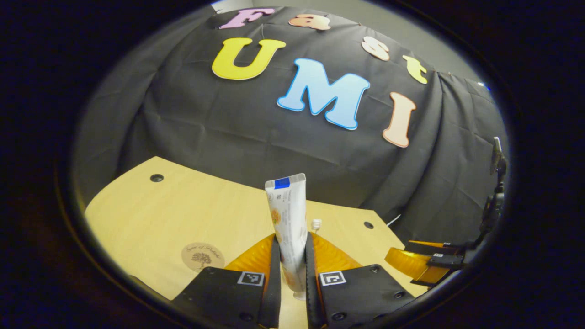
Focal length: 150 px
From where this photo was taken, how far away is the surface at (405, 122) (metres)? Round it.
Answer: 0.65
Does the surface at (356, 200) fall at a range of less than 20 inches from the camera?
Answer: No.
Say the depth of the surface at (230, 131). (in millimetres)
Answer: 664
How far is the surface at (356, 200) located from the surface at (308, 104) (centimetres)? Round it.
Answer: 72
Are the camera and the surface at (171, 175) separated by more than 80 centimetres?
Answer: No.
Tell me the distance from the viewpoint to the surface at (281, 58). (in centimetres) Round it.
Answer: 55
